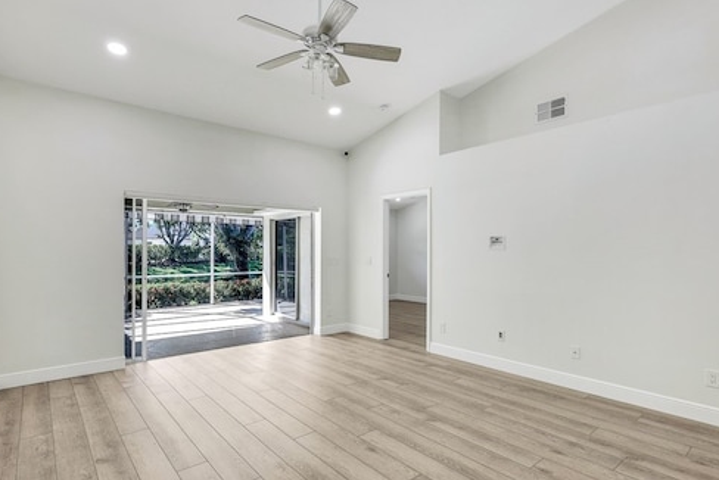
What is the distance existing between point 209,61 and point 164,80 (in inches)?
23.9

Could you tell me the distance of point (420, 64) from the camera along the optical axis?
4.43 m

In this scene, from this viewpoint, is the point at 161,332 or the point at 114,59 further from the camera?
the point at 161,332

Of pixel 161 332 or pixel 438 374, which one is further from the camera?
pixel 161 332

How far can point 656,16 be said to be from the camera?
3.77 meters

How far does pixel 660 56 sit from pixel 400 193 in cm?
319

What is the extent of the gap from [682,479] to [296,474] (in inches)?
93.6

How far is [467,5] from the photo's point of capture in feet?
11.8

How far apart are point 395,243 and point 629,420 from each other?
839cm

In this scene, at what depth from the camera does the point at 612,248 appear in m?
3.62

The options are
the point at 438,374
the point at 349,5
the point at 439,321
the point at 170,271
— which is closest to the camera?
the point at 349,5

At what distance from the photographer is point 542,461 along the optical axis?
8.06ft

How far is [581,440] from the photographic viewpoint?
2.74 m

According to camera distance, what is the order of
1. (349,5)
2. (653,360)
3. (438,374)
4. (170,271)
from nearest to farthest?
(349,5), (653,360), (438,374), (170,271)

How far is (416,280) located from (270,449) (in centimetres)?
838

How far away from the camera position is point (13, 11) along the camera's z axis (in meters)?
3.01

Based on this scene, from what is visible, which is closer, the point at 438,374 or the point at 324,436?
the point at 324,436

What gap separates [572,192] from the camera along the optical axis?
3905mm

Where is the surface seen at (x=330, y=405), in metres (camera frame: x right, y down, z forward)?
(-0.26, 1.49, 3.32)

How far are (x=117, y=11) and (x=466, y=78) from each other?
12.4ft

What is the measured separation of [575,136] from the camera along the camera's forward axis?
3896mm

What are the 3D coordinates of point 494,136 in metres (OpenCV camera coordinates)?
(1.76, -1.35, 4.98)

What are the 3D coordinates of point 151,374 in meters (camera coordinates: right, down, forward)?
(-2.35, 1.52, 4.16)
